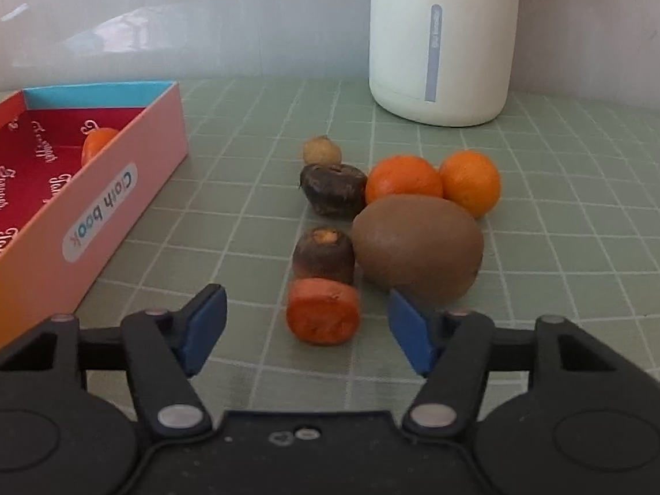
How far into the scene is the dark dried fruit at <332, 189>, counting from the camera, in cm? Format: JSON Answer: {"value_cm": 23.1}
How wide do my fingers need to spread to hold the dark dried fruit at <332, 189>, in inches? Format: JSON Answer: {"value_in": 1.3}
